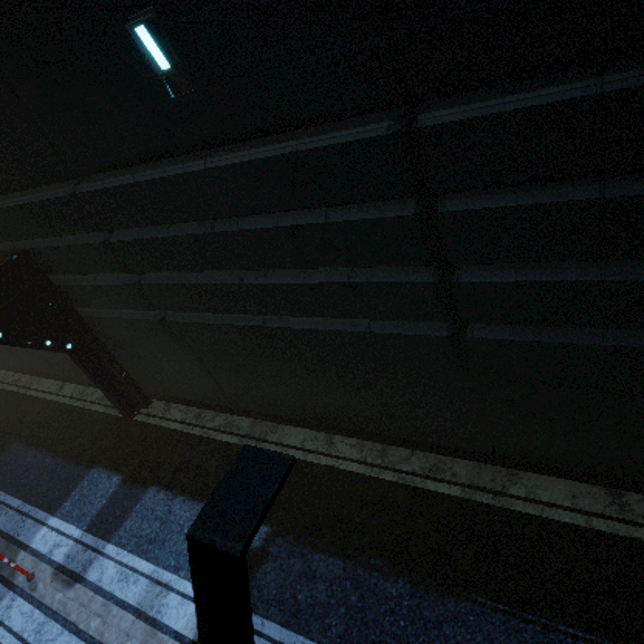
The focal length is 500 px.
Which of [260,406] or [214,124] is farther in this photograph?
[260,406]

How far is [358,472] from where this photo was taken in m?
9.15

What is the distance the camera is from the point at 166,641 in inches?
312

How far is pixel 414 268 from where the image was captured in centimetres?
632

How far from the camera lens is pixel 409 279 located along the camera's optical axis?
6293 millimetres

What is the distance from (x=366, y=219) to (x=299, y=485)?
18.5 ft

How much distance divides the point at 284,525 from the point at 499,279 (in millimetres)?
5883

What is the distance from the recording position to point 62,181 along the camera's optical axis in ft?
29.2

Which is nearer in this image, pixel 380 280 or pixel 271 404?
pixel 380 280

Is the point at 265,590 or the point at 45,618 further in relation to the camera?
the point at 45,618

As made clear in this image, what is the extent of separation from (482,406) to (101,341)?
29.0 feet

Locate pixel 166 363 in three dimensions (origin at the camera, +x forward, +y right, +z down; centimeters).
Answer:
(1168, -368, 98)

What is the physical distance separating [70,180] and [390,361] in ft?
21.0

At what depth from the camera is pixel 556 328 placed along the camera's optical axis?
5.95 metres

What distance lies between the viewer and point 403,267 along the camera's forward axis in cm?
643

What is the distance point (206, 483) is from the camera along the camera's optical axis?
10264 mm

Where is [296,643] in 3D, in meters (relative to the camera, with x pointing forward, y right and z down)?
(7.24, -0.38, 4.76)

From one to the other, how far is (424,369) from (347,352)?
4.04ft

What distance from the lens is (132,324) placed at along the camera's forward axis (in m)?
10.6

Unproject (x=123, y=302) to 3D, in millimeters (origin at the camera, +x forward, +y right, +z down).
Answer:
(10100, -4066, -388)

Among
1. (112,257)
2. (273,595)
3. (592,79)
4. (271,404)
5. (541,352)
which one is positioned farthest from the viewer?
(271,404)

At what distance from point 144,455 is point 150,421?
1.11m

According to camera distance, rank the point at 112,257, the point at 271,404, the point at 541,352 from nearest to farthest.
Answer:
the point at 541,352, the point at 112,257, the point at 271,404
